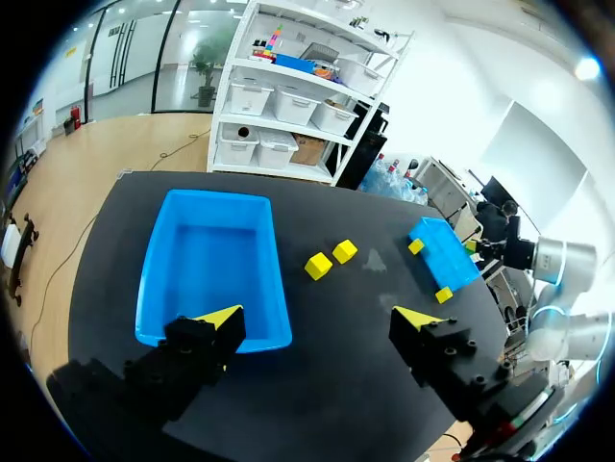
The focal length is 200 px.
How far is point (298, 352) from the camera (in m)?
0.245
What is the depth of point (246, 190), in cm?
42.2
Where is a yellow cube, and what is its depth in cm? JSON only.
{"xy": [319, 265], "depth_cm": 32.9}
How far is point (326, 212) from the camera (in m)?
0.478
